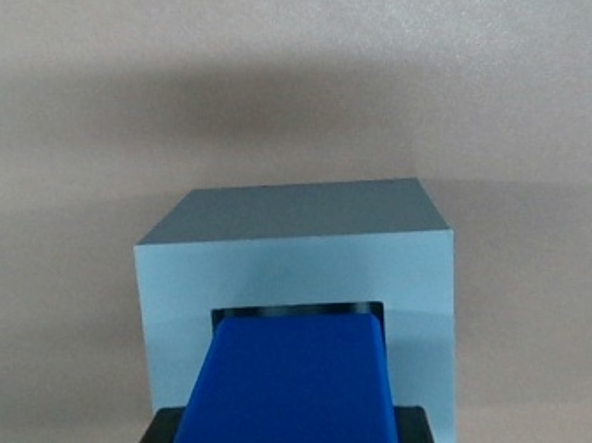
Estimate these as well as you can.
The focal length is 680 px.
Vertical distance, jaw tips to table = 122 mm
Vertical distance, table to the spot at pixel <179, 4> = 0 mm
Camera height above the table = 263 mm
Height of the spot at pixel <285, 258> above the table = 81 mm
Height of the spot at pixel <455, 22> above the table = 0 mm
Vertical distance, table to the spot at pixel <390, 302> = 81 mm
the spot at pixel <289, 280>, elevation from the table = 81 mm
